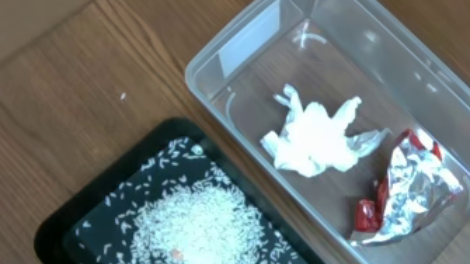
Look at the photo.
Query: To put the black tray near (70, 249) at the foil wrapper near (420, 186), which way in the frame must it move? Answer with up or down.
Result: up
Query: When the black tray near (70, 249) is moved to the foil wrapper, does it go right or left in the photo?
Result: right
